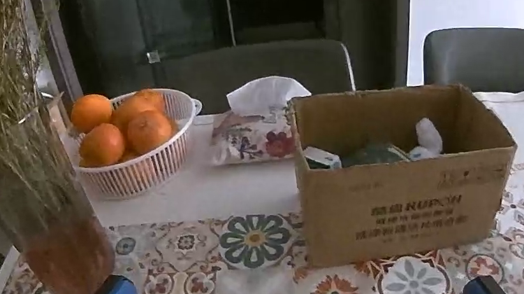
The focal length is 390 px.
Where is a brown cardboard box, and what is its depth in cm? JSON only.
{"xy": [380, 210], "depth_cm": 40.6}
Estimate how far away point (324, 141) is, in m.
0.517
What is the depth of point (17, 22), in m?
0.290
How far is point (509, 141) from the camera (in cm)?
38.9
